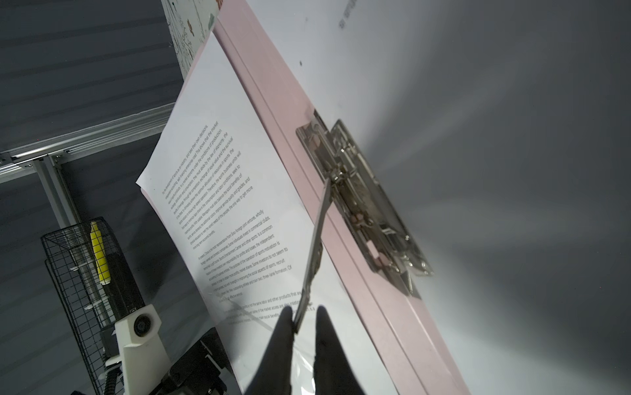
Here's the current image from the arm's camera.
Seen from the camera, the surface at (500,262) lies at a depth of 62 millimeters.
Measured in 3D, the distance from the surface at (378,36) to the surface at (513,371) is 109 millimeters.
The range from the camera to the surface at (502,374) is 76 millimeters.
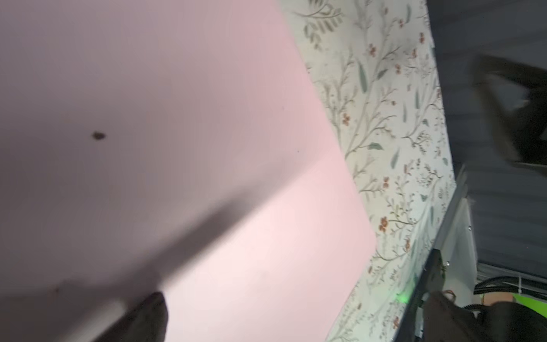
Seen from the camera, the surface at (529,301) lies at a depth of 554 millimeters.
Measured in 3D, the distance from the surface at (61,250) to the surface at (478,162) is 634 millimeters.
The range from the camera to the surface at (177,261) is 116 millimeters.
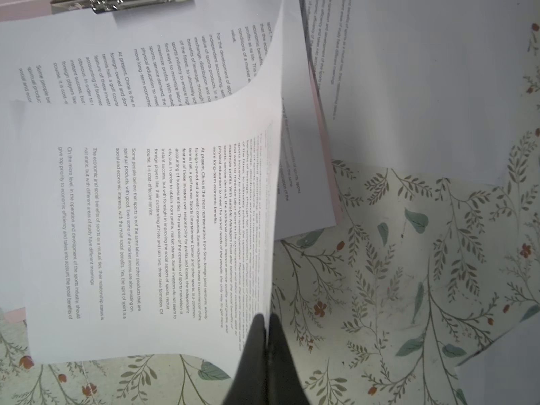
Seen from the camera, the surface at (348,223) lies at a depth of 231 millimeters.
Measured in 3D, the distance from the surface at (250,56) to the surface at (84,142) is 157 millimeters.
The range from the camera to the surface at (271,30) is 197 millimeters.
